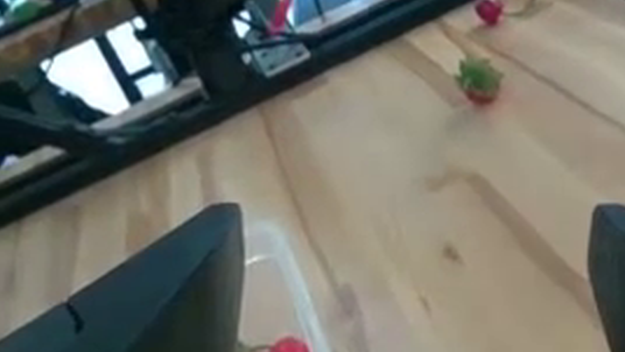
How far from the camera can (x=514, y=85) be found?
1.938ft

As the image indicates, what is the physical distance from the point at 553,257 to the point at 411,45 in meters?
0.389

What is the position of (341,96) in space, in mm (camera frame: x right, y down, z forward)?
(29, -76, 716)

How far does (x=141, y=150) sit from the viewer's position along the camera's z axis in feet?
2.593

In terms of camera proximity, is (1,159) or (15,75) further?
(15,75)

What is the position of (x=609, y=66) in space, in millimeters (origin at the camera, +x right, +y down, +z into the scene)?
(224, -82, 549)

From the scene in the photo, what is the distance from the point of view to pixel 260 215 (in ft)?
1.926

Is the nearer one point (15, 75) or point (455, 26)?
point (455, 26)

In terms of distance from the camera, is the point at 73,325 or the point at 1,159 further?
the point at 1,159

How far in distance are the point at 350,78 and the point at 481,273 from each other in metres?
0.361

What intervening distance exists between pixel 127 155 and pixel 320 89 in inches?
8.25

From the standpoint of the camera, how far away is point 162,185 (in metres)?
0.718

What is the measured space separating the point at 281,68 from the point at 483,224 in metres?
0.381

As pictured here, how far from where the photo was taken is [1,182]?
33.54 inches

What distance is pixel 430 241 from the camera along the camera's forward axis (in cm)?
46.7

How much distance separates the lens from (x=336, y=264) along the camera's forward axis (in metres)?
0.490

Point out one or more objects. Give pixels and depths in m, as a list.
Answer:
- tupperware [311, 329]: 0.369 m

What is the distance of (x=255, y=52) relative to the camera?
2.633 ft
